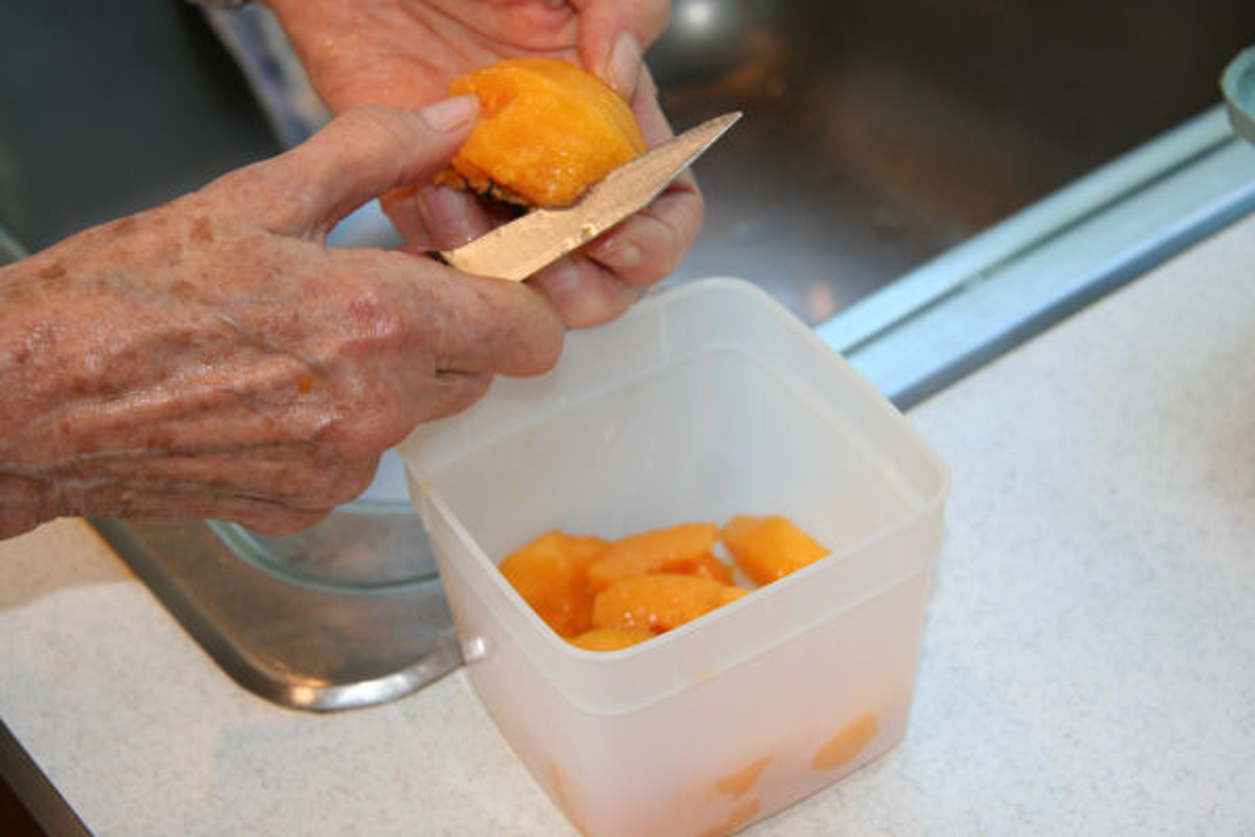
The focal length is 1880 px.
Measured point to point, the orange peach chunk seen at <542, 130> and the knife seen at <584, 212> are 3.3 cm apart.
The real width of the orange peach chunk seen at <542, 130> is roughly 4.9 cm.
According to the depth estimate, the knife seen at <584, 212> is 53.7 cm from the camera.
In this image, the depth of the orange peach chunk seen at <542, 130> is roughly 55.3 cm.
